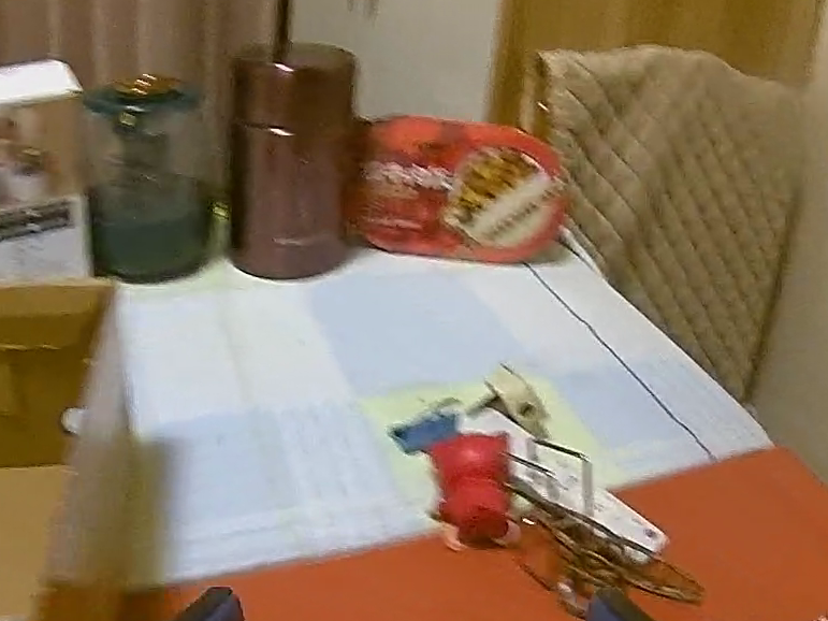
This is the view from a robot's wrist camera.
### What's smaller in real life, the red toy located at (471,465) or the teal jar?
the red toy

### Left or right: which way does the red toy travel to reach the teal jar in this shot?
left

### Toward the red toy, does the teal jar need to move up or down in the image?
down

